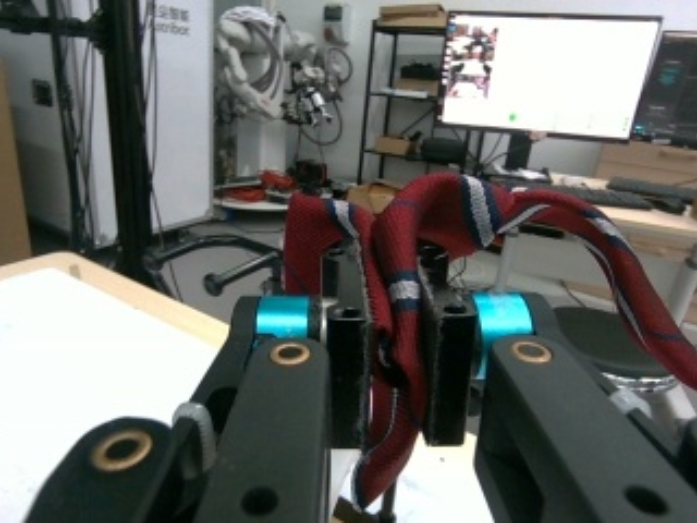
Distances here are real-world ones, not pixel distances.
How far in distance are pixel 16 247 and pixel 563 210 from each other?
217.7 cm

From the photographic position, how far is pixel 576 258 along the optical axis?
1680 mm

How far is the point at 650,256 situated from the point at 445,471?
1.573m

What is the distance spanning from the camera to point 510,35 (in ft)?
4.772

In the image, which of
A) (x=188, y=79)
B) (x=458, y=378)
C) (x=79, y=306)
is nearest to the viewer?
(x=458, y=378)

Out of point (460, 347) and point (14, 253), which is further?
point (14, 253)

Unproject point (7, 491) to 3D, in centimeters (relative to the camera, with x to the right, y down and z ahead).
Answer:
(-23.8, 16.1, 31.8)

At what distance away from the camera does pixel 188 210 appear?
2497 mm

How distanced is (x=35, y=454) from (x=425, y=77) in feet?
9.664

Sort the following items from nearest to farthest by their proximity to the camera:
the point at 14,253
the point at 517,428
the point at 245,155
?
the point at 517,428, the point at 14,253, the point at 245,155

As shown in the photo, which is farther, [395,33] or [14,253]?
[395,33]

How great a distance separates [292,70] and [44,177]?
1.643 m

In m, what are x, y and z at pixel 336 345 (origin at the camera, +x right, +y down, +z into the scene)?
(-0.002, 0.015, 0.082)

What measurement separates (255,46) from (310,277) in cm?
303.2

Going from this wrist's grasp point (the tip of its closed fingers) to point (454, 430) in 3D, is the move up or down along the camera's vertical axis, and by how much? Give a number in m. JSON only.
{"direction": "down", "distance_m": 0.023}

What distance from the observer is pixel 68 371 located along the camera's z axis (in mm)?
446

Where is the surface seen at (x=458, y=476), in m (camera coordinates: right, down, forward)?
(0.087, 0.169, 0.375)

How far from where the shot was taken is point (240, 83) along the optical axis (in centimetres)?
265.4

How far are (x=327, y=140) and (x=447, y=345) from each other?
354.5cm

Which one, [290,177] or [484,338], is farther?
[290,177]

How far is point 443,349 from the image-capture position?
83mm

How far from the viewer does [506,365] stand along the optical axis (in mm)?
68

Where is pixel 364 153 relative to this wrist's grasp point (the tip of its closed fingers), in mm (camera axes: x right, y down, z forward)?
(109, -770, 3239)

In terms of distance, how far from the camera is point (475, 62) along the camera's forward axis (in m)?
1.506

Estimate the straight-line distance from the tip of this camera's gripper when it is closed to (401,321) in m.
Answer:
0.022

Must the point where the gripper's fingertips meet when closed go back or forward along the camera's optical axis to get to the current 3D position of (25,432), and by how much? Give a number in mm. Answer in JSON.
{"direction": "forward", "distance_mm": 257}

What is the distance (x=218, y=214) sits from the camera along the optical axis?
9.497 feet
